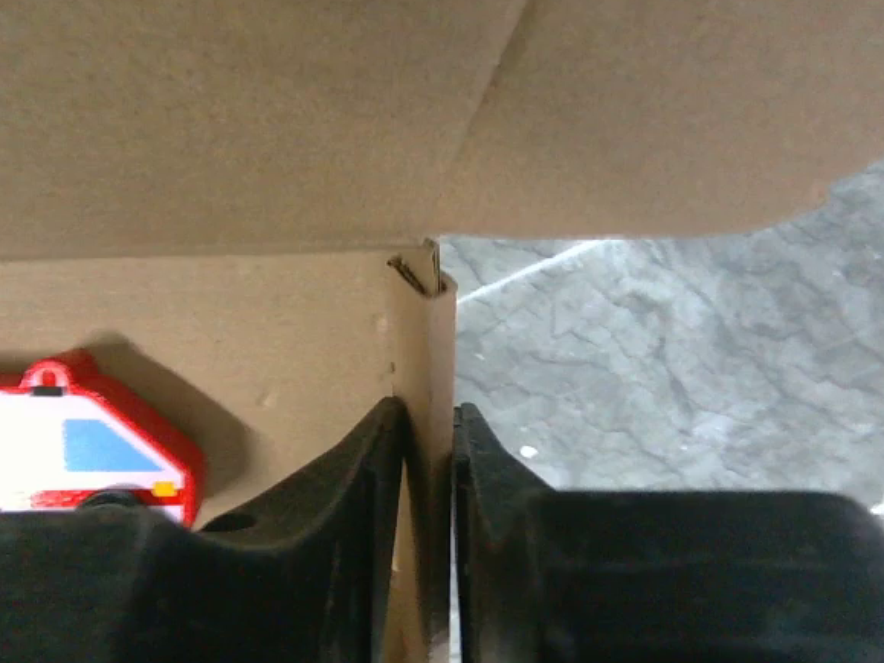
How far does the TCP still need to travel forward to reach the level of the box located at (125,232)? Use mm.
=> 25 mm
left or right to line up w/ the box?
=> Left
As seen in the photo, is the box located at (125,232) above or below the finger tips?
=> Above
